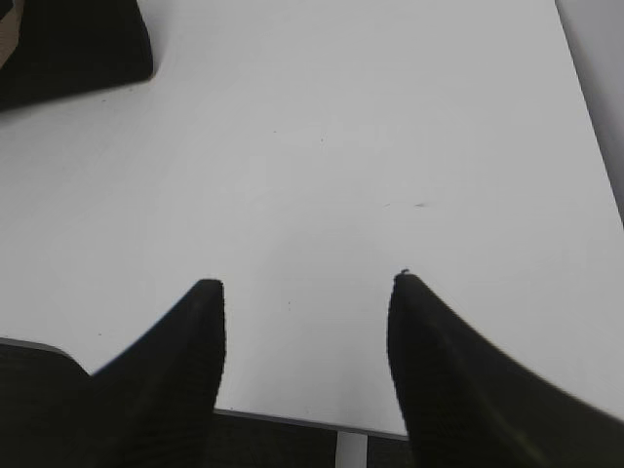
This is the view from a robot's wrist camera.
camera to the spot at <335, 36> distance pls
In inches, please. 19.6 in
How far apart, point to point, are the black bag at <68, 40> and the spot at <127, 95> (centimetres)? 6.2 cm
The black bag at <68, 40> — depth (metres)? 0.376 m
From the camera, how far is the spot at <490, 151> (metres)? 0.436 m
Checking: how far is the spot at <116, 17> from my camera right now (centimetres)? 38.1 cm
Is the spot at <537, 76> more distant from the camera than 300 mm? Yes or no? Yes
